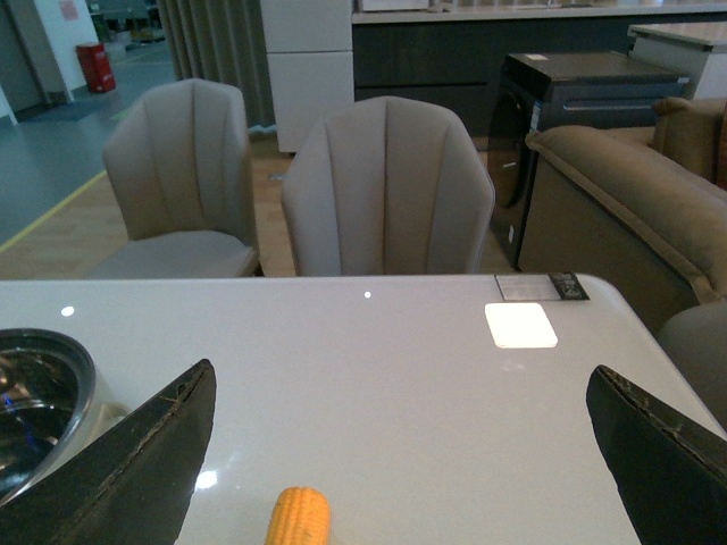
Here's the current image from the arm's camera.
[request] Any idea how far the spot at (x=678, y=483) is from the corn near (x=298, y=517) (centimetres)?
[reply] 35.2cm
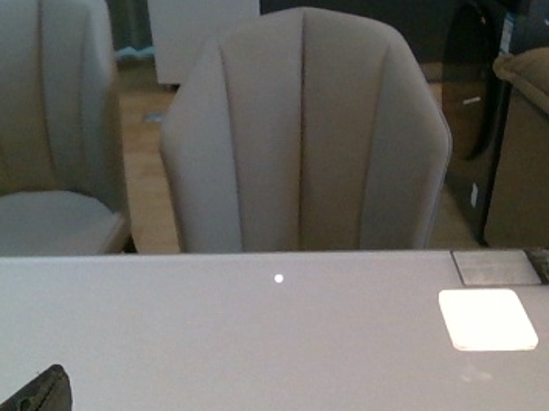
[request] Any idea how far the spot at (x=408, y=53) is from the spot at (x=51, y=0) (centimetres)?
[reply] 77.1cm
